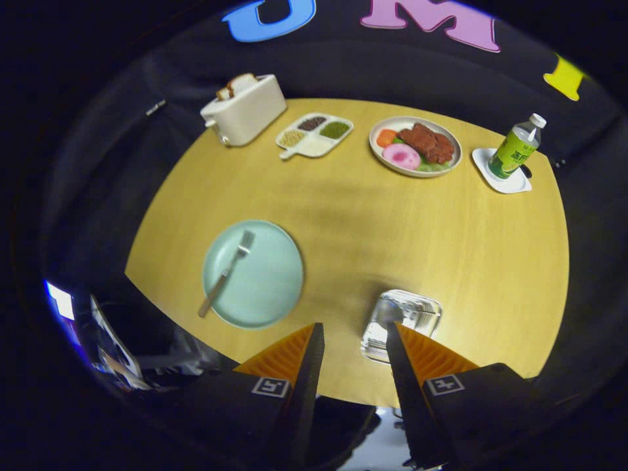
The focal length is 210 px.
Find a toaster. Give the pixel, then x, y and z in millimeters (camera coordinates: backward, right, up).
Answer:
(246, 108), at (-424, -187, 355)

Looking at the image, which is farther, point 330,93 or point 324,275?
point 330,93

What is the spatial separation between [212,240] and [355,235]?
0.305 m

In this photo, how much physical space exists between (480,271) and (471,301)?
60 mm

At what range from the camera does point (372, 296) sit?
0.312 m

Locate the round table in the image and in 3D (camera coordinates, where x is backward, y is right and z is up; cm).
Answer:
(351, 222), at (-37.0, 6.5, 2.6)

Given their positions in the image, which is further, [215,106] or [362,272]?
[215,106]

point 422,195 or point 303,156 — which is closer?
point 422,195

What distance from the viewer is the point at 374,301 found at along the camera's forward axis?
308mm

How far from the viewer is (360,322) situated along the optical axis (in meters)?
0.302

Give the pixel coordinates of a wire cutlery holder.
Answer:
(406, 319)

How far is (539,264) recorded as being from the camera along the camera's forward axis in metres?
0.228

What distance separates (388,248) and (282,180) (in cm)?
27.3

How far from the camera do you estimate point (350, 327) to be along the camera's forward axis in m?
0.303

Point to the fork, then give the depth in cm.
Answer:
[225,273], 37.6 cm

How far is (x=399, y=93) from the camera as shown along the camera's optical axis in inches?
17.61

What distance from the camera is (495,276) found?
0.259 metres

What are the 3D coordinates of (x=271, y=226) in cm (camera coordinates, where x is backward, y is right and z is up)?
(-38.4, -7.8, 2.0)

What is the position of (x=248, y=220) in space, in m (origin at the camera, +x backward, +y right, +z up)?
(-0.397, -0.125, 0.032)

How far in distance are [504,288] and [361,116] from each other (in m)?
0.566

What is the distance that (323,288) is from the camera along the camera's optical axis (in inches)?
13.34

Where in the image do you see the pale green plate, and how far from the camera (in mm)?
(253, 273), 380 mm
